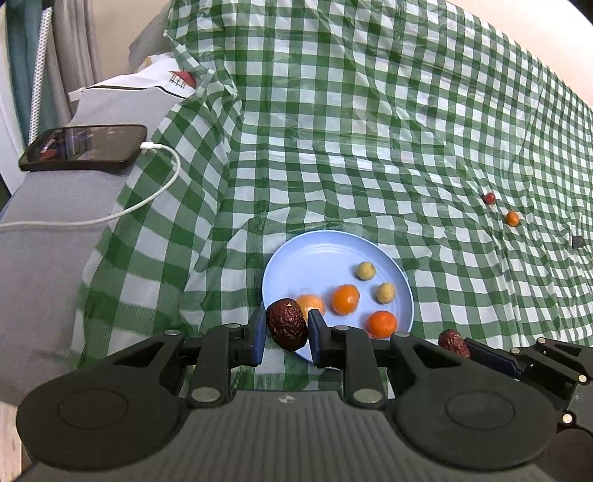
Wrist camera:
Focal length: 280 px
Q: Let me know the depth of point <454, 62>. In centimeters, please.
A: 48.9 cm.
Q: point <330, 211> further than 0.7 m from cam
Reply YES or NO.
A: NO.
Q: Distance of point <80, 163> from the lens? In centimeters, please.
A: 21.3 cm.
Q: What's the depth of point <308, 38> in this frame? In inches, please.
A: 18.8 in.
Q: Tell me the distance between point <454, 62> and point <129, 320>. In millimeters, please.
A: 822 mm.
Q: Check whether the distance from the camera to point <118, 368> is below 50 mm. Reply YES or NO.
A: NO.
